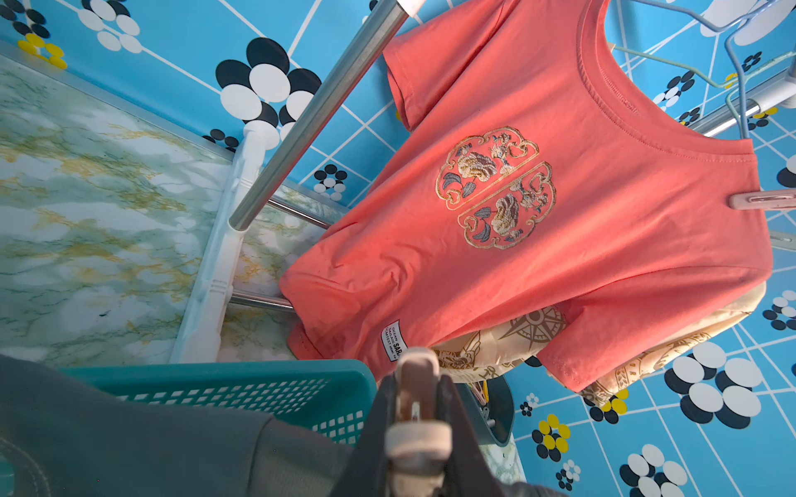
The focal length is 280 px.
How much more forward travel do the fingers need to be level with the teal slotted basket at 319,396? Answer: 0.160 m.
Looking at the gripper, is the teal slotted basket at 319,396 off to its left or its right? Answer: Left.
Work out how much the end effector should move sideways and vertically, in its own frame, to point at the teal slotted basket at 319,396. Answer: Left: 0.113 m, down: 0.236 m.
